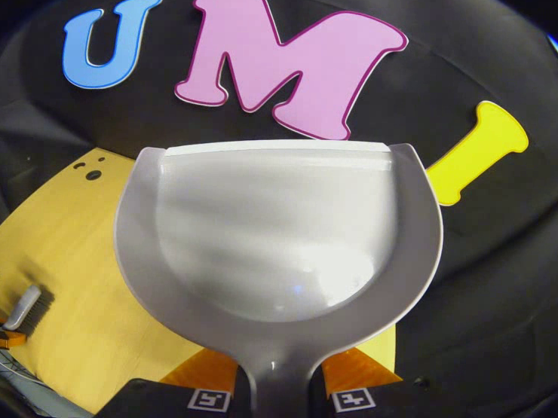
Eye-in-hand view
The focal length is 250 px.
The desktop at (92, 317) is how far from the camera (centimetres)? It's about 32.4 cm away.
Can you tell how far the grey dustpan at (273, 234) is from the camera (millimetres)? Estimated at 158 mm.
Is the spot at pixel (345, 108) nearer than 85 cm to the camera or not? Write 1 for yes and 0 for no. 1
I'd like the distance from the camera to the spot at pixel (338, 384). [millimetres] Roughly 70 mm.
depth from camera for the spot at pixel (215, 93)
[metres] The depth is 0.407 m.
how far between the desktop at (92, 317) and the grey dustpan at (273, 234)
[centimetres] The distance is about 45.8 cm.
